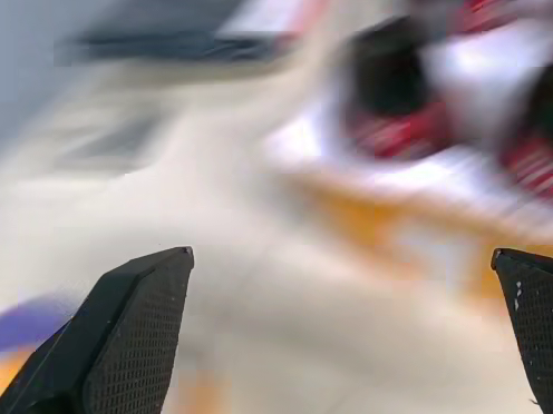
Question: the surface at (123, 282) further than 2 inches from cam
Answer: Yes

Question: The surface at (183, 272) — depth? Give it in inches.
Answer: Close to 3.8 inches.

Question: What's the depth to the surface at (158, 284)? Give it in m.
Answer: That's 0.083 metres.

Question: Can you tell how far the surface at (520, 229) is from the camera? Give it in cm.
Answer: The camera is 15.5 centimetres from the surface at (520, 229).

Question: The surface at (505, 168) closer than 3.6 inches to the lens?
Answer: No

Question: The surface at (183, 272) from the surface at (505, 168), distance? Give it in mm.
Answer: 134 millimetres or so.

